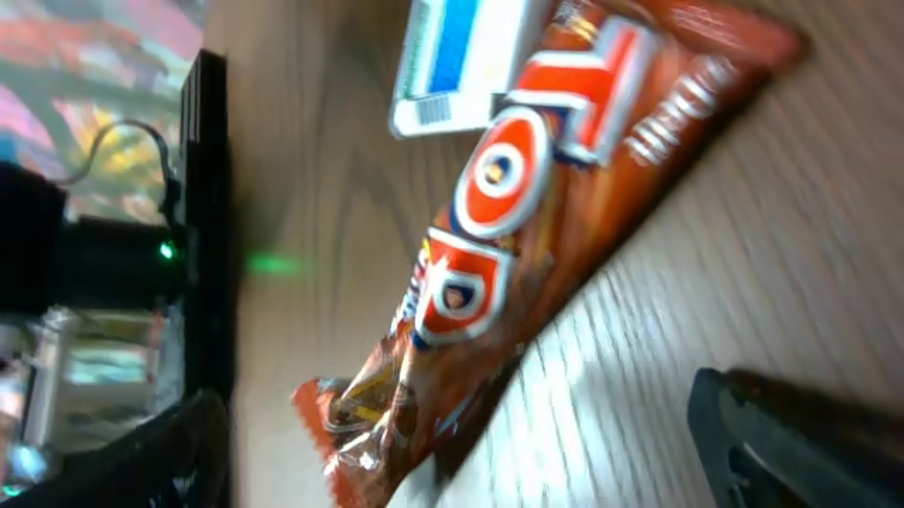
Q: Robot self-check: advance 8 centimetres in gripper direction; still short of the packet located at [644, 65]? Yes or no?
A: No
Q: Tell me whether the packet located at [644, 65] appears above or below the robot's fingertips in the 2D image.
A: Above
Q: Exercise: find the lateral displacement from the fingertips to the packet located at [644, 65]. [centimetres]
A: Right: 4.2 centimetres
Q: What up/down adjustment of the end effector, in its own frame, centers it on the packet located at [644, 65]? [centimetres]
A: Up: 6.7 centimetres
